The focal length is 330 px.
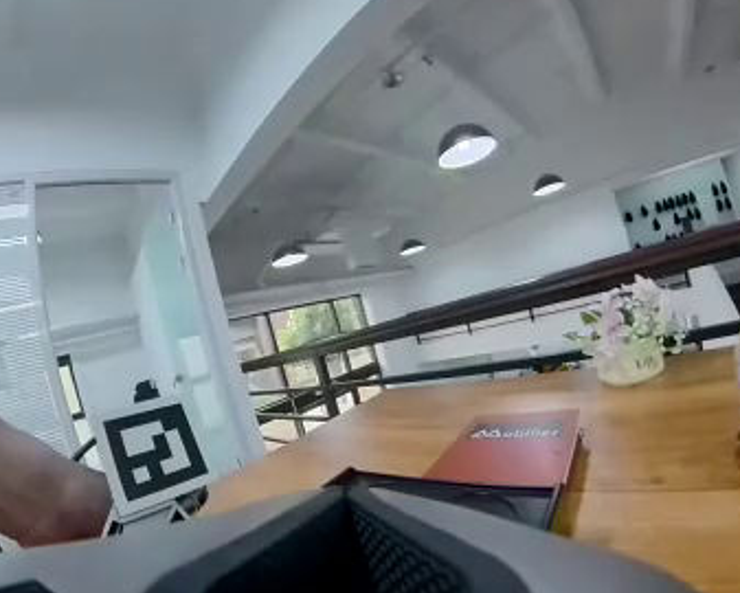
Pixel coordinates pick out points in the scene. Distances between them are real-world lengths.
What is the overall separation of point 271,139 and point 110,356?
392.8 cm

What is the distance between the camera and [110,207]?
79.55 inches

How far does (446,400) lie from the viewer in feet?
2.583

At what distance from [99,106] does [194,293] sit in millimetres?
1553

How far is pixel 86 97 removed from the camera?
1.722 metres

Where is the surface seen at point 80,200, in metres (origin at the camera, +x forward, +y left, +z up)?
(1.784, 1.948, 0.698)

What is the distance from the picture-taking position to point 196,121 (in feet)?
7.540

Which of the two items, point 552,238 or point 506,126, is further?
point 552,238

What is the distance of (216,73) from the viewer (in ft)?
6.727

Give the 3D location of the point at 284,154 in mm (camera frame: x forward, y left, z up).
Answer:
(4273, 1138, 1932)

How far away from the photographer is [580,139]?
512.4 cm

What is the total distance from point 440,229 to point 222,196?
5.599 metres

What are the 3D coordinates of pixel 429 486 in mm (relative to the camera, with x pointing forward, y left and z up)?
(296, -61, -188)

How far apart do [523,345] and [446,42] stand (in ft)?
17.600

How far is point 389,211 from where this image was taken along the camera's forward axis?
6.825 meters

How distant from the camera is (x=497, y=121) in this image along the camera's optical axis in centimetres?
490.5

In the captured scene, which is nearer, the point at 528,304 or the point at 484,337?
the point at 528,304

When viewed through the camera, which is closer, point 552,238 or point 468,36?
point 468,36

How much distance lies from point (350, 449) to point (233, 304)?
17.150 feet

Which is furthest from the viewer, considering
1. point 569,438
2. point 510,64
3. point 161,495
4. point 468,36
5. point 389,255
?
point 389,255

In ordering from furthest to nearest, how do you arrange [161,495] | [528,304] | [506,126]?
[506,126], [528,304], [161,495]

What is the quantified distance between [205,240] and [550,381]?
7.190ft

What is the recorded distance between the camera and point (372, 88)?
3556 millimetres
